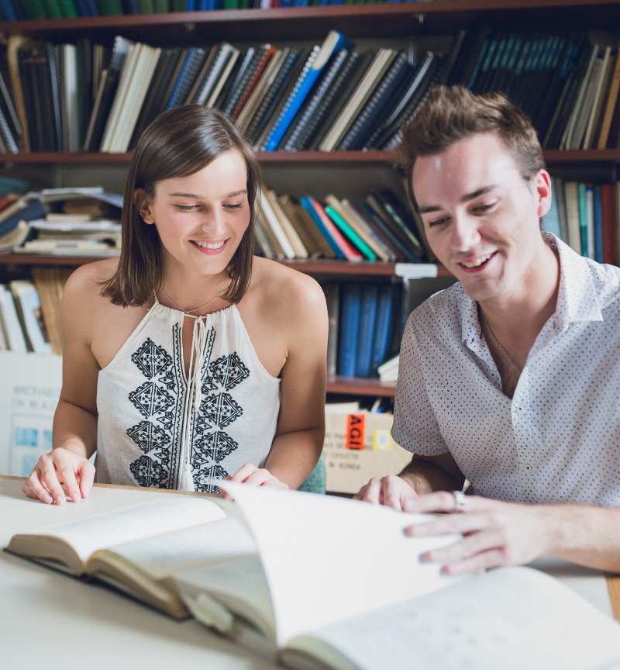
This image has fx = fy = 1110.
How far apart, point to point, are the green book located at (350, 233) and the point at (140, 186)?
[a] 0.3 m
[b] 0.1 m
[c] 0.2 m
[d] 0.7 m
[d]
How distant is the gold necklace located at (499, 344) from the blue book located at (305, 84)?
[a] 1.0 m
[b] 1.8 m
[a]
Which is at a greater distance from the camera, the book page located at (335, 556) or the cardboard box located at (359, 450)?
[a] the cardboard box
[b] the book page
[a]
